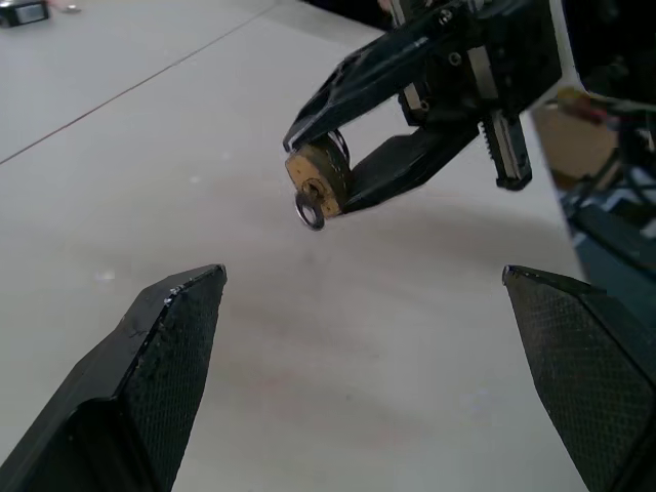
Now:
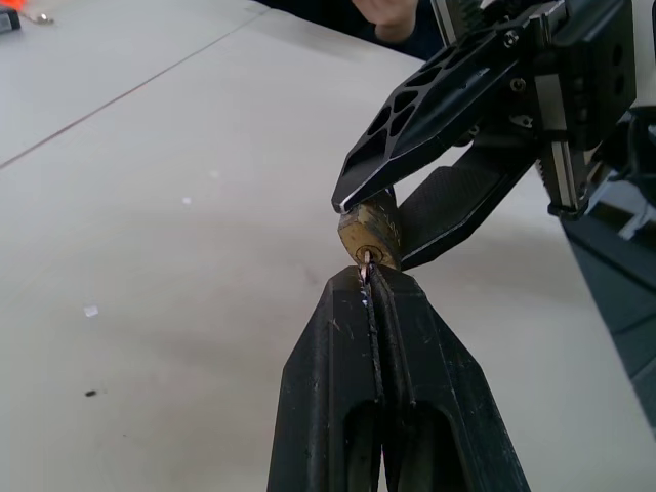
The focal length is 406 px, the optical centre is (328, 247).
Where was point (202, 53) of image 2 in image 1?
[217, 42]
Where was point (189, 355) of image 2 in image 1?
hidden
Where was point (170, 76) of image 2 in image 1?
[185, 62]
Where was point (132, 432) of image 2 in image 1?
hidden
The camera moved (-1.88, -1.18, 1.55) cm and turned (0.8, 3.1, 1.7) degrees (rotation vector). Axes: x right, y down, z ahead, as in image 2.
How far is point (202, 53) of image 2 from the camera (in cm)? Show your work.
Match in image 1: (217, 42)
Lens distortion: small
Without the rotation = (217, 42) rotated by (-0.8, -3.1, -1.7) degrees = (188, 49)
Disparity in x = 188 − 202 = -14 px
Pixels from centre = 188 − 328 = -140 px
Depth = (focal length × move right − pixels from centre × move ahead) ÷ disparity = (406 × (-1.88) − (-140) × 1.55) ÷ (-14) = (-763.28 − (-217)) ÷ (-14) = -546.28 ÷ (-14) = 39.0 cm
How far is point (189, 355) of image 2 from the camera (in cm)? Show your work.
Match in image 1: hidden, so can't triangulate
Estimated depth ≈ 16.4 cm
